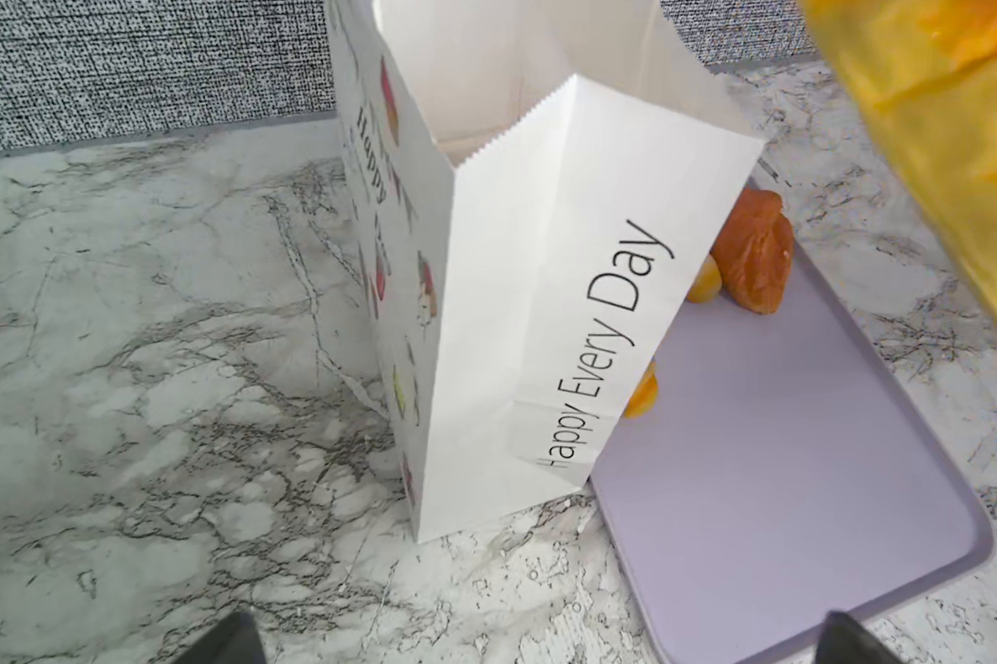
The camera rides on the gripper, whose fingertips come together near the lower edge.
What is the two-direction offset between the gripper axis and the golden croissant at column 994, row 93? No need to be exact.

right 9 cm and up 8 cm

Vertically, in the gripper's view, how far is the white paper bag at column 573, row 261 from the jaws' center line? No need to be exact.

up 2 cm

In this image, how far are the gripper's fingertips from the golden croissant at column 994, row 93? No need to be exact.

13 cm

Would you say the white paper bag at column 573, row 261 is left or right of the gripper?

right

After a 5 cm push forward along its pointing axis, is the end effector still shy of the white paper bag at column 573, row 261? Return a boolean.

true

